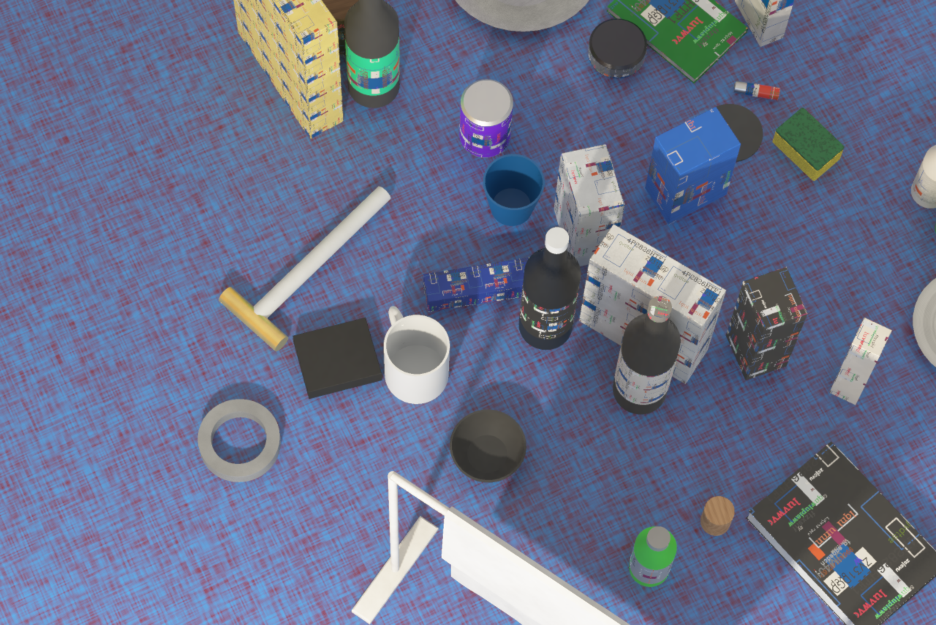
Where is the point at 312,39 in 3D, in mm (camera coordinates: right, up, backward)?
(-208, 365, -3216)

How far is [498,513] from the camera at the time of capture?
3267 millimetres

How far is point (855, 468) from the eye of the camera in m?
3.27

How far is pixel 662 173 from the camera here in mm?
3349

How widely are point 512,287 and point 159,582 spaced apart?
0.64 m

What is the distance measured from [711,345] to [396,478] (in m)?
0.69

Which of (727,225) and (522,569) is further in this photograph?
(727,225)

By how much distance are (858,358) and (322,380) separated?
72.9 cm

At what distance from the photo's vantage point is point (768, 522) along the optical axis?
3237mm

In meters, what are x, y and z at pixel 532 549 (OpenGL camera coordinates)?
(0.088, -0.321, -3.249)

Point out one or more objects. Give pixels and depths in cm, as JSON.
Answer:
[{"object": "box", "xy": [337, 358], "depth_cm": 331.7}]

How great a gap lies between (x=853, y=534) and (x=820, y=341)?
0.29 metres

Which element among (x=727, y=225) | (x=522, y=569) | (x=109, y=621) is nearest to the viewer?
(x=522, y=569)

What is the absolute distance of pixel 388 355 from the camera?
3.31 metres

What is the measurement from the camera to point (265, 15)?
3313 mm

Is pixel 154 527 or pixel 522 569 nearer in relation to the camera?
pixel 522 569

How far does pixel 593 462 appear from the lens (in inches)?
129.82

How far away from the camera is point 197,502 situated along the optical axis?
326.4 cm
